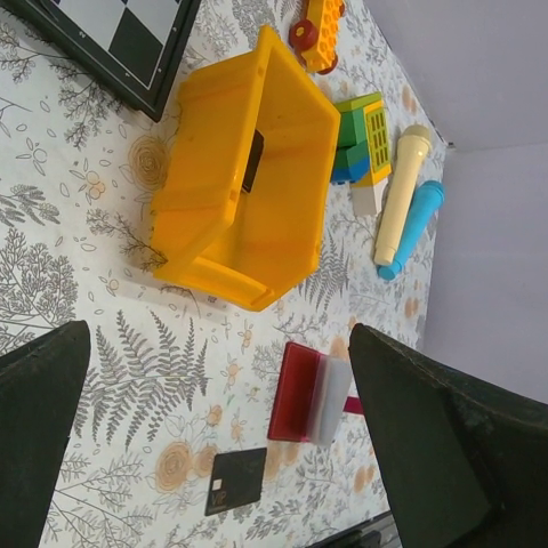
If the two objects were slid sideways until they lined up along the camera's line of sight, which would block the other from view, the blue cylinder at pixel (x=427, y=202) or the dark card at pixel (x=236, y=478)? the dark card
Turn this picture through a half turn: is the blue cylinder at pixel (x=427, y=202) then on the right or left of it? left
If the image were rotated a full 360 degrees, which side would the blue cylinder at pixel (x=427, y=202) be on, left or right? right
